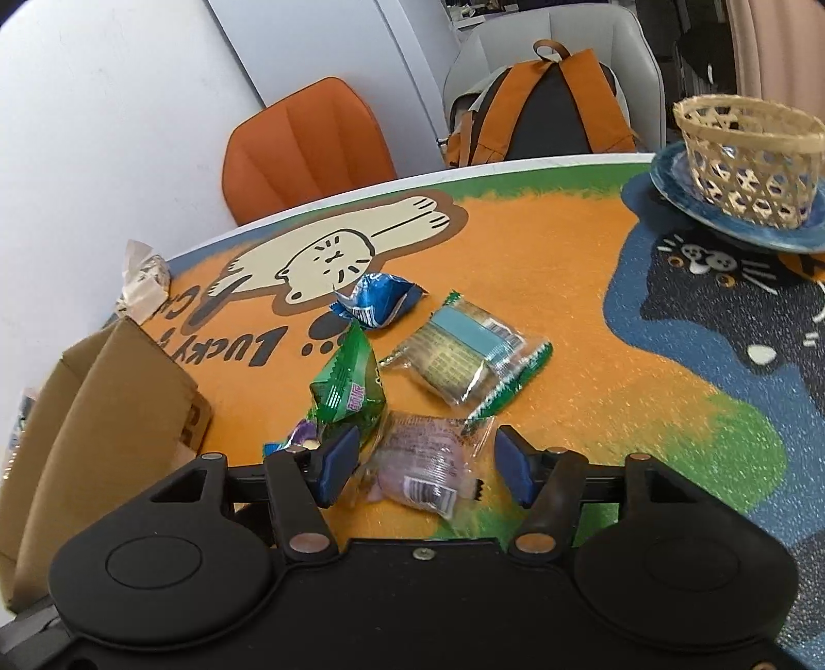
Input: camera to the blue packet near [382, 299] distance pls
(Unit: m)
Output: 0.228
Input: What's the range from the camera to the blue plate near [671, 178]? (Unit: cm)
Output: 20.5
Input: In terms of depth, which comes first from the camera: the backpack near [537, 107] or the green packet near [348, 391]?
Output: green packet
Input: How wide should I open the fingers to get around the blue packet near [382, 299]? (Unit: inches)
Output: 1.3
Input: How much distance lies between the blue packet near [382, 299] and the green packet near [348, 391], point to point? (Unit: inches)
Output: 3.2
